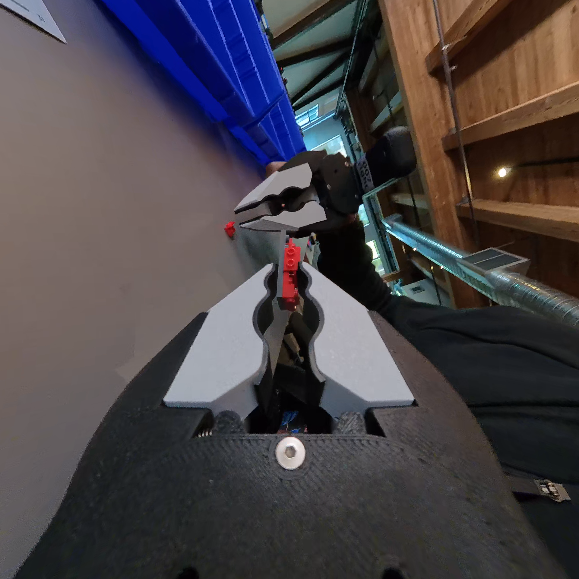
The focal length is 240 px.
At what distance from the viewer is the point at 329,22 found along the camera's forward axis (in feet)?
15.153

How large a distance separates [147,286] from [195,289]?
0.131 feet

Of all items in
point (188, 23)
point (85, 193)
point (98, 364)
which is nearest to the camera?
point (98, 364)

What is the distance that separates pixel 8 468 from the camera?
68 millimetres

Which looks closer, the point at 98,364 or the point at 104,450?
the point at 104,450

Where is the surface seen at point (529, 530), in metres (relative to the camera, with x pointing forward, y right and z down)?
(0.044, 0.043, 0.043)

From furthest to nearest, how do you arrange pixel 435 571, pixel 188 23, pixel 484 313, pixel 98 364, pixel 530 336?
pixel 484 313, pixel 530 336, pixel 188 23, pixel 98 364, pixel 435 571

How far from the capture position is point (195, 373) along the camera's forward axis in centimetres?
7.2

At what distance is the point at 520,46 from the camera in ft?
8.672

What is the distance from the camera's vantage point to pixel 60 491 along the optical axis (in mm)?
76

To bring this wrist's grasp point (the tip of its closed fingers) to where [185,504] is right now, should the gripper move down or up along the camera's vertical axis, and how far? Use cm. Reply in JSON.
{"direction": "down", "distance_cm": 5.5}

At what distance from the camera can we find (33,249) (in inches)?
3.59

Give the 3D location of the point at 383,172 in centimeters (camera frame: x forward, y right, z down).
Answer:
(25.2, 9.7, -12.1)

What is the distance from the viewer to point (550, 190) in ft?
9.508

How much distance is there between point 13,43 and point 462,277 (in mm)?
4631

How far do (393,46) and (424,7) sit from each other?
563 mm

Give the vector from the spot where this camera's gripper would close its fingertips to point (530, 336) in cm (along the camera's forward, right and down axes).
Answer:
(13.8, 28.8, 7.3)

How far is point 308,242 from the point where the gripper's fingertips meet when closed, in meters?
0.544

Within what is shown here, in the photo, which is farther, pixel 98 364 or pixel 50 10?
pixel 50 10

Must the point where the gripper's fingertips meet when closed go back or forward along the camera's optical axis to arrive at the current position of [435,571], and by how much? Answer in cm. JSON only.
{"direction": "back", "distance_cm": 11.5}

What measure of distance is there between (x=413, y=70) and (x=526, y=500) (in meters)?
5.551

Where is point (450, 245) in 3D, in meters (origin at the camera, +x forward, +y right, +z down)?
(4.259, 2.820, -0.764)

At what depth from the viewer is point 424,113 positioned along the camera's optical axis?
4.091 m

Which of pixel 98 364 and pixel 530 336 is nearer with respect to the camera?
pixel 98 364

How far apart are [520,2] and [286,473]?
452.2cm

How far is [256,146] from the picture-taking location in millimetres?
448

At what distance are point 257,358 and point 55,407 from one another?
0.071m
